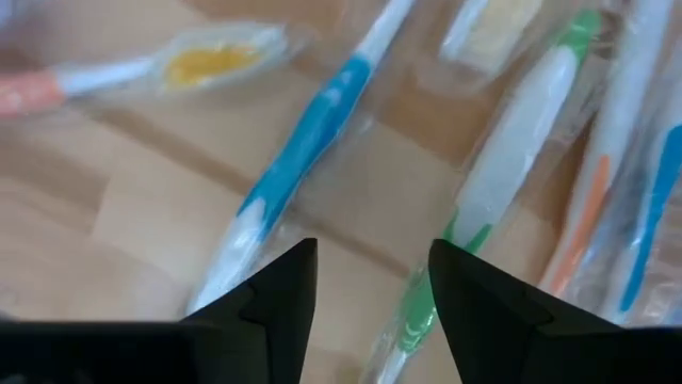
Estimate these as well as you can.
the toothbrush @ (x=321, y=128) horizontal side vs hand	left
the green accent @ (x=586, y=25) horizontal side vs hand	right
